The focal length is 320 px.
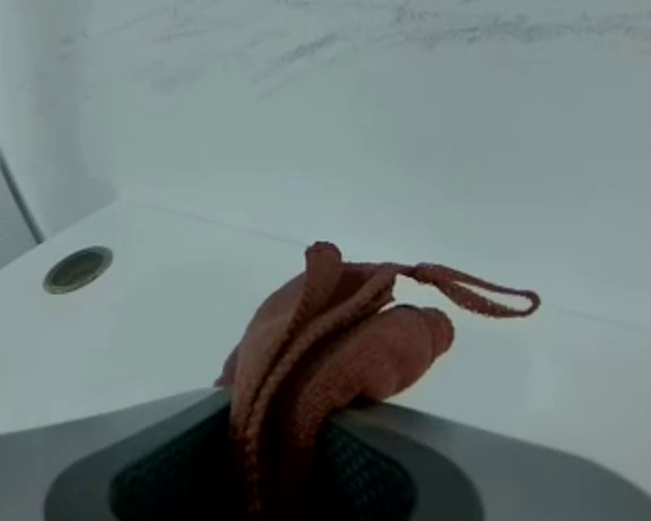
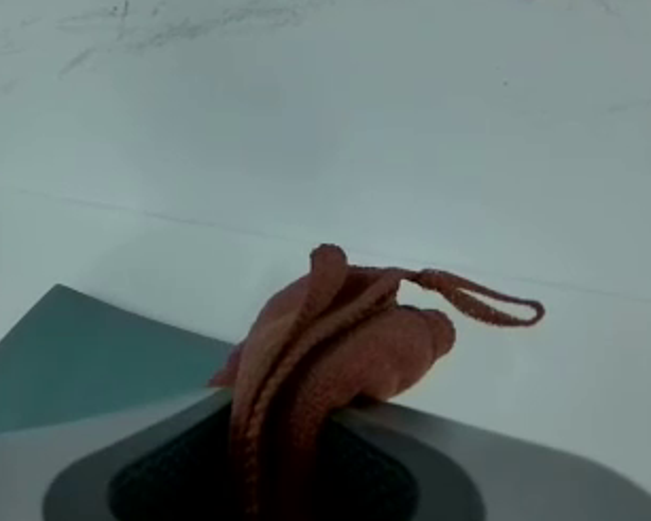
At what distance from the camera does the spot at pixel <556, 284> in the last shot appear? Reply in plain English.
The depth of the spot at pixel <556, 284> in the last shot is 7.8 in.
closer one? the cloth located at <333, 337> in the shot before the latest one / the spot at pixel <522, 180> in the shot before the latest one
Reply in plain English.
Between the cloth located at <333, 337> in the shot before the latest one and the spot at pixel <522, 180> in the shot before the latest one, the one more in the foreground is the cloth located at <333, 337> in the shot before the latest one.
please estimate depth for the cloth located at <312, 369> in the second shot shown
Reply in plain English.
Seen from the camera, the cloth located at <312, 369> in the second shot shown lies at a depth of 3.6 in.
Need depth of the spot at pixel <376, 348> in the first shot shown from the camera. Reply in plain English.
Measured from the camera, the spot at pixel <376, 348> in the first shot shown is 3.9 in away.
